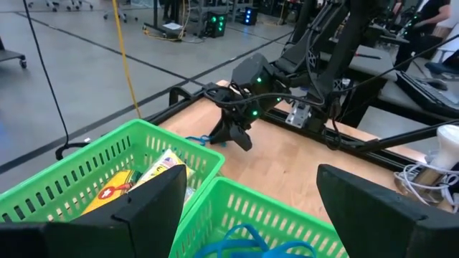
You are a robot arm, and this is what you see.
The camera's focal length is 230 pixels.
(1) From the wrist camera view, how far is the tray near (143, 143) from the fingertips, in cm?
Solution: Around 18.2 centimetres
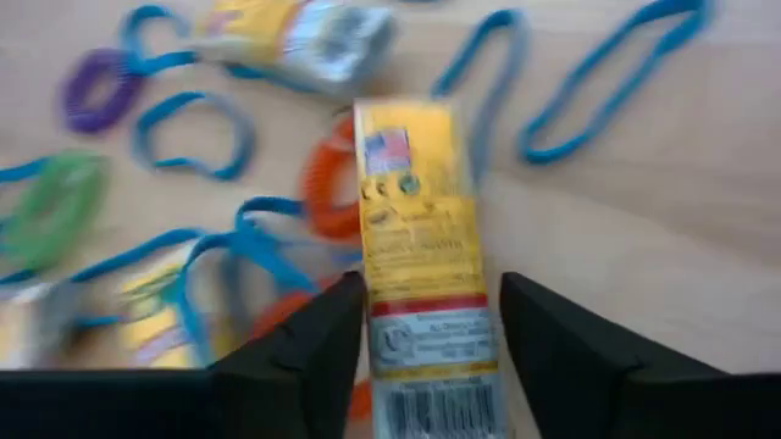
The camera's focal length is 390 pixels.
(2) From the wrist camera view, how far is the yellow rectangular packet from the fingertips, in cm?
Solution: Around 1.3 centimetres
